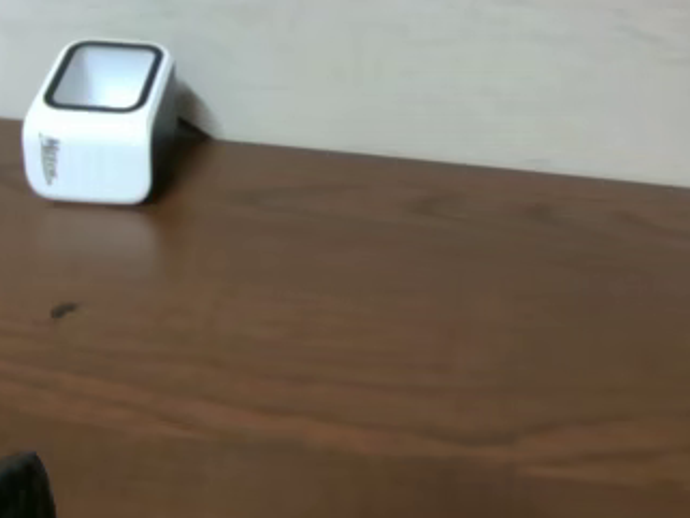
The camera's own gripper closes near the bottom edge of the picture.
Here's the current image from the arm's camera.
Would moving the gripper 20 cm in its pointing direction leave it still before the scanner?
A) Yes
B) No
A
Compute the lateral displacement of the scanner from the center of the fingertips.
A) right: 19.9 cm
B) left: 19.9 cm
B
